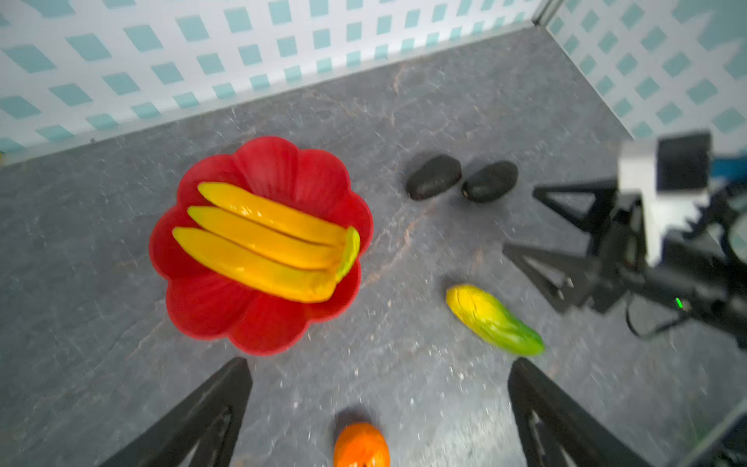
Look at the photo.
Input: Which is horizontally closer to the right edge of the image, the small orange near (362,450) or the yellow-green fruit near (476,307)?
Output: the yellow-green fruit
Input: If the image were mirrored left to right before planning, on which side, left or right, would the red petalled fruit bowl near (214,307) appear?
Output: right
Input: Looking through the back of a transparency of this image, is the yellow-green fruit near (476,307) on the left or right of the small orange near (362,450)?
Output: left
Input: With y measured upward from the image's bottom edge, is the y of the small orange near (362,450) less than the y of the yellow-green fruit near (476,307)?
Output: yes
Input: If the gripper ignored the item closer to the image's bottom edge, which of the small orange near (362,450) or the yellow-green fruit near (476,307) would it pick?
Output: the yellow-green fruit
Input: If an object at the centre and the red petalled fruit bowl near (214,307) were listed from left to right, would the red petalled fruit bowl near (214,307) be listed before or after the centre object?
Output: before
